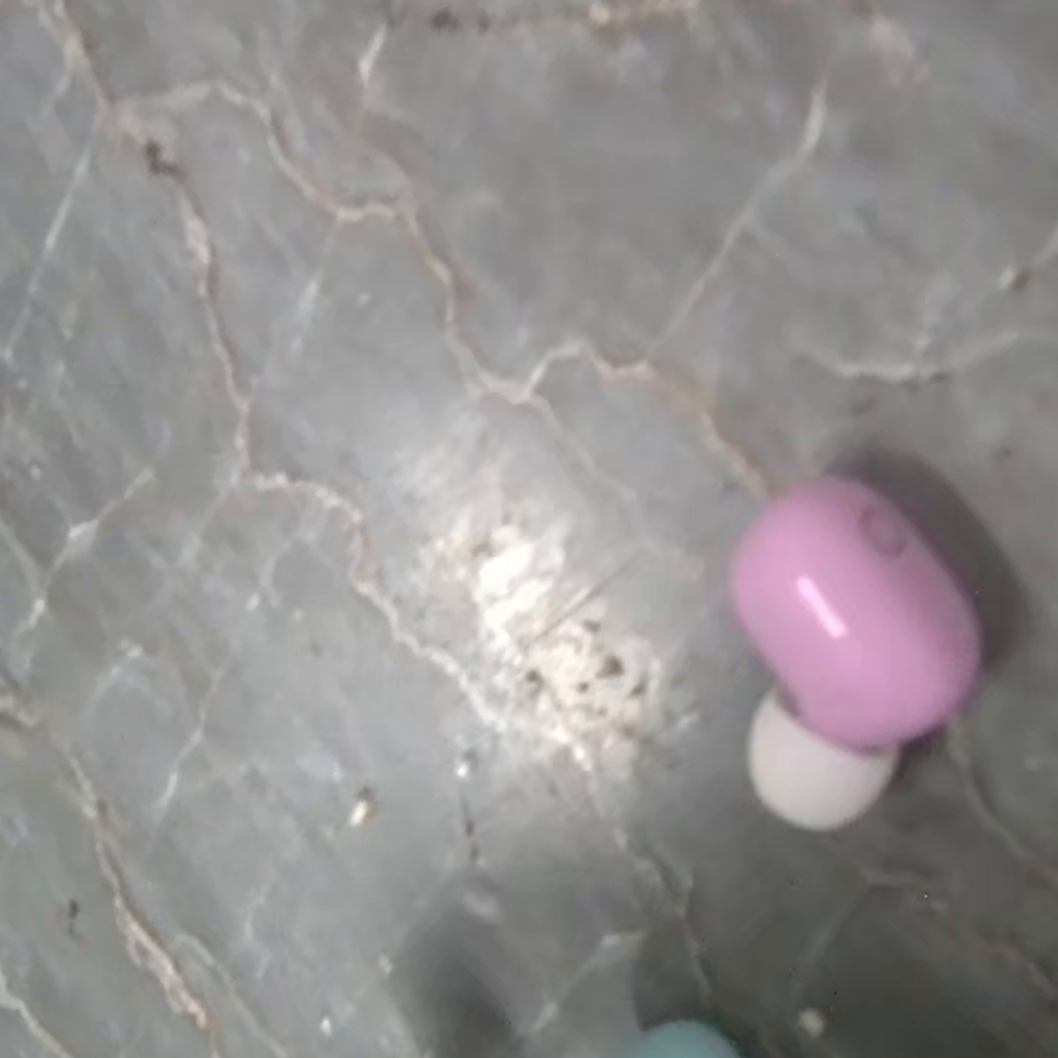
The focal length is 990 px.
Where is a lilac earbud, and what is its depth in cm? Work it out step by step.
Location: (848, 594)
Opposite edges: (765, 659), (980, 638)
Size in the image = √((980 - 765)² + (659 - 638)²) = 216 px
Actual size ≈ 1.7 cm
Distance = focal length × actual size / size in the image = 990 × 1.7 / 216 = 7.8 cm
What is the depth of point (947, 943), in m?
0.09
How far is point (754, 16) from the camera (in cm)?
8.3
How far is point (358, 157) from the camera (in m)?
0.10
